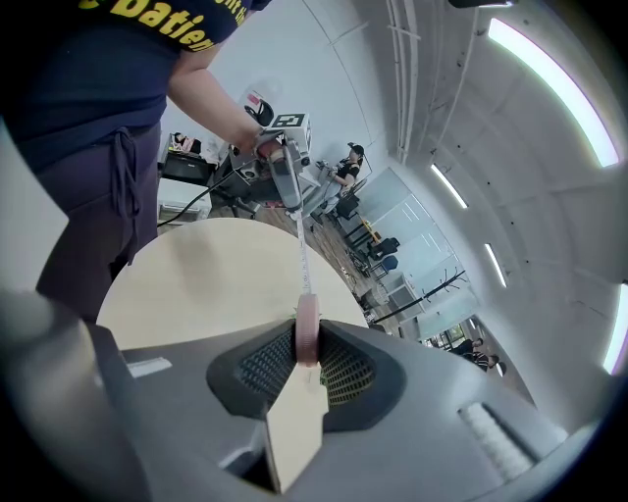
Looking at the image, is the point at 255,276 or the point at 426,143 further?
the point at 426,143

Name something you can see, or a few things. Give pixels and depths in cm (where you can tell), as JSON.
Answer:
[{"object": "pink case", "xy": [305, 330], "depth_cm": 9.1}, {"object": "tape", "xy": [303, 262]}]

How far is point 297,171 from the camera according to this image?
0.279 metres

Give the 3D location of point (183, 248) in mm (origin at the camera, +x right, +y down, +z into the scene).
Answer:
(-333, 3, 312)

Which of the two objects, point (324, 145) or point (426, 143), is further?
point (426, 143)

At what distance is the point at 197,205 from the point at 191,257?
0.932 meters

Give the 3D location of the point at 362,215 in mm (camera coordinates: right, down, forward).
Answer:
(1554, -991, 4397)

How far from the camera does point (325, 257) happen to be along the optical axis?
103.51 inches

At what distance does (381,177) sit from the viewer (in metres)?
4.093

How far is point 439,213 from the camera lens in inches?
136.64

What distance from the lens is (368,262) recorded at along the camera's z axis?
4.165 m

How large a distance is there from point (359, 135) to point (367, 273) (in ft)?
10.190

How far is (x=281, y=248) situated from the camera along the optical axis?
618 mm

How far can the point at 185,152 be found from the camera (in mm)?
816

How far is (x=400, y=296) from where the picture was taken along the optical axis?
3861mm

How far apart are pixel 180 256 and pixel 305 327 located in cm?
38.3

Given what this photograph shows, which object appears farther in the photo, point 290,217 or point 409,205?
point 409,205

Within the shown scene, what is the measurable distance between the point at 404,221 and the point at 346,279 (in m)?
2.770
